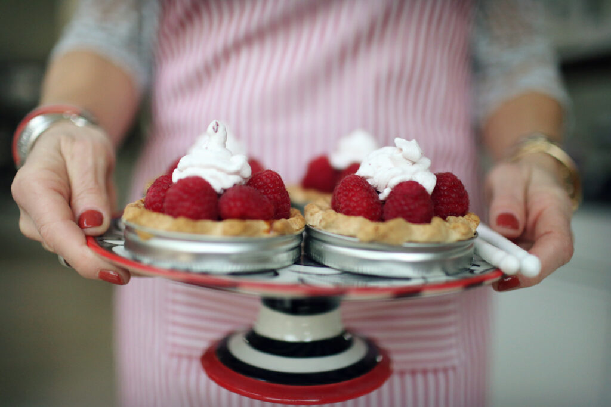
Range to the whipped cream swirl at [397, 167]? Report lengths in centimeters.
37.7 centimetres
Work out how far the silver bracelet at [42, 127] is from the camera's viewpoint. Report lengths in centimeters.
43.3 centimetres
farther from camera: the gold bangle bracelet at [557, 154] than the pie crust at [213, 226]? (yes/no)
yes
